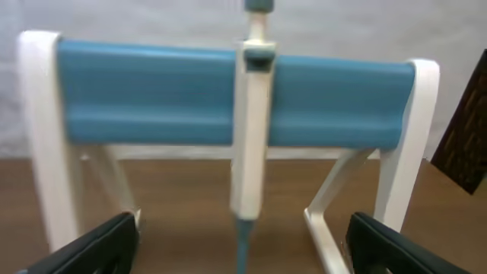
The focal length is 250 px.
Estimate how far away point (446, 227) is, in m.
0.417
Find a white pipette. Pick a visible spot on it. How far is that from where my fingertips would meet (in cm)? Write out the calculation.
Where the fingertips would meet: at (242, 215), depth ≈ 9.9 cm
White pipette: at (251, 130), depth ≈ 18.0 cm
Forward = object depth - fingertip depth = 18.0 - 9.9 = 8.1 cm
Right of the fingertips ≈ 0.7 cm
Down from the fingertips ≈ -3.6 cm
Distance = sqrt(forward^2 + right^2 + down^2) = sqrt(8.1^2 + 0.7^2 + (-3.6)^2) = 8.9 cm
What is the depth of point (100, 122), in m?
0.179
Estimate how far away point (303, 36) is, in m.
0.422
